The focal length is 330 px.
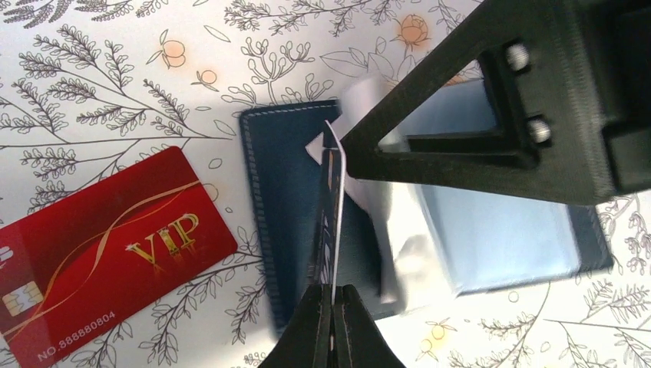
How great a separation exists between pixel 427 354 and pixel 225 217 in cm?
11.4

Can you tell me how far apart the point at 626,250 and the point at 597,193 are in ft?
0.505

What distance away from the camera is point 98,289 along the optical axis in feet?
0.421

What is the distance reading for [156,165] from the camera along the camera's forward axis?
0.142m

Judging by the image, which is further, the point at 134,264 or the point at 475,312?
the point at 475,312

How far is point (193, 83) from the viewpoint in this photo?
15.2 centimetres

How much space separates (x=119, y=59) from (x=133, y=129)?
34 millimetres

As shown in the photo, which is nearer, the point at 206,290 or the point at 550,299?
the point at 206,290

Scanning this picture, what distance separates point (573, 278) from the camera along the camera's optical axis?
18.3cm

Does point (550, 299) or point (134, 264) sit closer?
point (134, 264)

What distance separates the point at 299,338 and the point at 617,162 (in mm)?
89

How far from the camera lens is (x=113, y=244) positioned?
13.2cm

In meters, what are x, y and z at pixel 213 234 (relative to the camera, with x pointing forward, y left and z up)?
(0.142, 0.049, -0.022)

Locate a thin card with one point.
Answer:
[335, 215]

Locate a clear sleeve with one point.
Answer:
(399, 253)

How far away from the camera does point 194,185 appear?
14.4cm

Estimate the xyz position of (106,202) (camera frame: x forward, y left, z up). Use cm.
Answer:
(13.5, 9.0, -0.8)

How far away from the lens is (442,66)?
97 millimetres

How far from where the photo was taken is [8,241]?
0.125 metres

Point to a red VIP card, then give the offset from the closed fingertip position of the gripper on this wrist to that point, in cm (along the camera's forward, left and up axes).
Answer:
(115,245), offset (3.7, 8.7, 0.9)
